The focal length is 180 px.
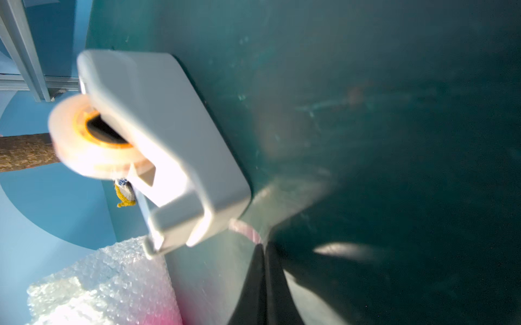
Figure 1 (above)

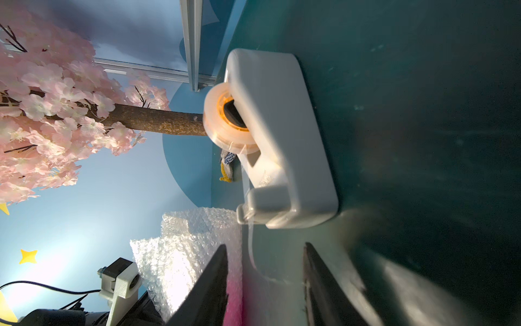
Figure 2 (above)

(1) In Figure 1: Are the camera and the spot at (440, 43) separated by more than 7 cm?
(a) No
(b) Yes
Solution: a
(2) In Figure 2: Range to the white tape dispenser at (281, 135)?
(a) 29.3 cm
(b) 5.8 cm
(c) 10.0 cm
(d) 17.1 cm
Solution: c
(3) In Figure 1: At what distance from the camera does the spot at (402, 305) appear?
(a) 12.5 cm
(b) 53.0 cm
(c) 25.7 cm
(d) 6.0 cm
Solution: d
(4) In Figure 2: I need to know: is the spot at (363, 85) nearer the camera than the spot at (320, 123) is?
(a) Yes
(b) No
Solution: a
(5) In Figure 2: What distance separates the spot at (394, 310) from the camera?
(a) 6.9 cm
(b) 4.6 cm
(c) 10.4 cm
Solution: a
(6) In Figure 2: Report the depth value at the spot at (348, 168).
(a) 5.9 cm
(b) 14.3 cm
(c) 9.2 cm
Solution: c
